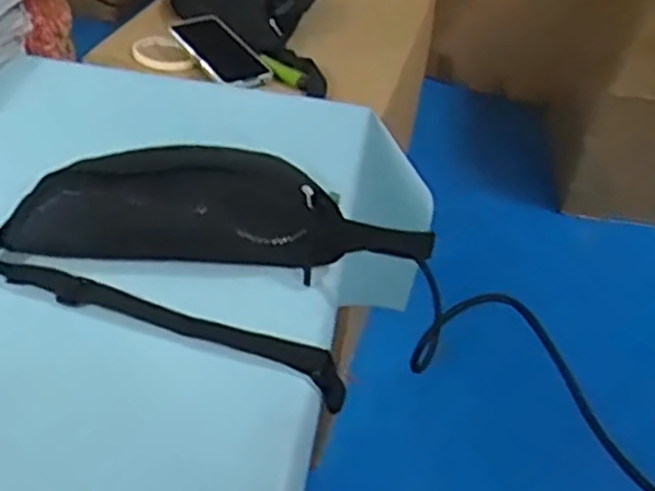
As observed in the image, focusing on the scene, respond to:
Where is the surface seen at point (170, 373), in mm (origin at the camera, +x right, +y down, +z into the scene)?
(-110, 90, 528)

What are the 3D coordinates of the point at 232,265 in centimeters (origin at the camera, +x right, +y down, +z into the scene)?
(-8.0, 1.7, 62.6)

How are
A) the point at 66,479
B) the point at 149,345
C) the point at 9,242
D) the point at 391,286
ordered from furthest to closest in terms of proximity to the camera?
the point at 391,286, the point at 9,242, the point at 149,345, the point at 66,479

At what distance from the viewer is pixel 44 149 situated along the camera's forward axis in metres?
0.762

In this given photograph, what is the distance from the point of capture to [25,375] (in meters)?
0.519

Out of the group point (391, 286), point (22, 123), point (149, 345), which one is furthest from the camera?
point (391, 286)

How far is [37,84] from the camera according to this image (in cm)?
83.1

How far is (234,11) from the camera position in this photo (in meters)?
1.069

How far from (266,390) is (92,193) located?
225 millimetres

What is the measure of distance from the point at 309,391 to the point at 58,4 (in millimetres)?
918

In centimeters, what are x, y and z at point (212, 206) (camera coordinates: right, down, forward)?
(-9.5, -3.2, 61.7)

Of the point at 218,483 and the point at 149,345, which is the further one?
the point at 149,345

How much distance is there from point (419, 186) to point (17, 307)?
50.2cm

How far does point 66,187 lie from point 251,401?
24.1 cm

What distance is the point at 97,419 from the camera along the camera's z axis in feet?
1.639

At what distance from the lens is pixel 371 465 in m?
1.221

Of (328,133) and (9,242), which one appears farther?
(328,133)

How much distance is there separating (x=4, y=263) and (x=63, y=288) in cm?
5.9

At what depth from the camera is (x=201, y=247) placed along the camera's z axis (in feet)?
2.054

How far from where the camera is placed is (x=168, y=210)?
0.617 m

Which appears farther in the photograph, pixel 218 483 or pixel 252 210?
pixel 252 210

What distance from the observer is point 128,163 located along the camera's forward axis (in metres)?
0.681

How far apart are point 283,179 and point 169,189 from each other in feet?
0.308
